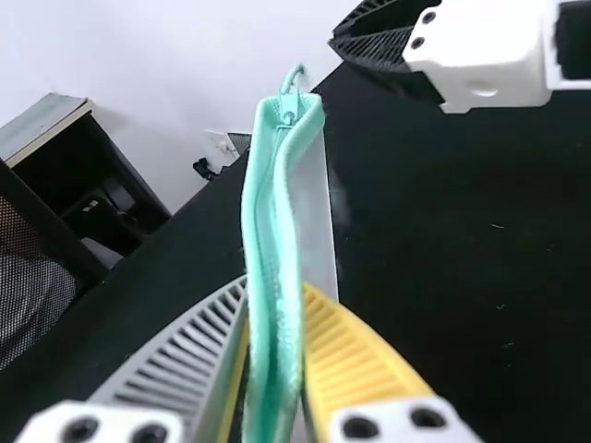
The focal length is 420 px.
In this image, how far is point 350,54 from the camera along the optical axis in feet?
0.680

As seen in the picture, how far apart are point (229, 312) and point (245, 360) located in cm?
1.4

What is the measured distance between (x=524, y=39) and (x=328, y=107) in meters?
0.477

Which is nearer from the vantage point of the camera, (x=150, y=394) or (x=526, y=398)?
(x=150, y=394)

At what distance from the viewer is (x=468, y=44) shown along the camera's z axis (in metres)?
0.154

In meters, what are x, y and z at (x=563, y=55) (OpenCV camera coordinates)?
(0.093, -0.060, 0.144)

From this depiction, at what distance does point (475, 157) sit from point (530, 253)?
122 millimetres

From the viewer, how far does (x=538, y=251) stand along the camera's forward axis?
0.293 meters

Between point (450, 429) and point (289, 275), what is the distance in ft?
0.182

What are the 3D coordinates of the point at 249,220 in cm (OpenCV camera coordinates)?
(-1.4, -0.3, 13.1)

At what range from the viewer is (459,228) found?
1.120ft

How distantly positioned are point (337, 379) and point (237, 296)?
45 mm

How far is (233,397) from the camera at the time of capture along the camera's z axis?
102 mm

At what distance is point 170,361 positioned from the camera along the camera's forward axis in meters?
0.097

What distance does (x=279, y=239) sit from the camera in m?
0.127

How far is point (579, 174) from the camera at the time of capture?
31.5 centimetres

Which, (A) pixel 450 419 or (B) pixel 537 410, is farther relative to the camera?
(B) pixel 537 410

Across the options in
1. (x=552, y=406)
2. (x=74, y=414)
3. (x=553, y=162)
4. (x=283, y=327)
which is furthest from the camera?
(x=553, y=162)

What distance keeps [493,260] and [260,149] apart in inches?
8.93

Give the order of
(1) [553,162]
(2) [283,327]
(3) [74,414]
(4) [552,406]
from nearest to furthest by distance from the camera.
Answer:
1. (3) [74,414]
2. (2) [283,327]
3. (4) [552,406]
4. (1) [553,162]

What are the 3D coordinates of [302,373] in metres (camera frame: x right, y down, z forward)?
(0.002, 0.036, 0.104)

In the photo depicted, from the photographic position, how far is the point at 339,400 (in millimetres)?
89

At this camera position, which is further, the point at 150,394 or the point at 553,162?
the point at 553,162
